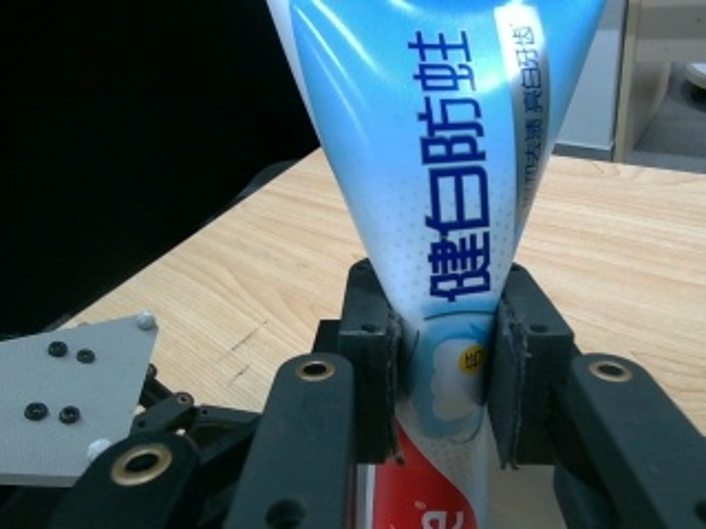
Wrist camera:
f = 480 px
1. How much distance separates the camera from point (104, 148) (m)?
1.29 metres.
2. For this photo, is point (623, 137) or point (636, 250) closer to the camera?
Point (636, 250).
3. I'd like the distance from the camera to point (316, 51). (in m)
0.07 metres.
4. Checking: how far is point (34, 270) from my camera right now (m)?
1.26 metres.
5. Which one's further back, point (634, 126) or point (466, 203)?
Point (634, 126).
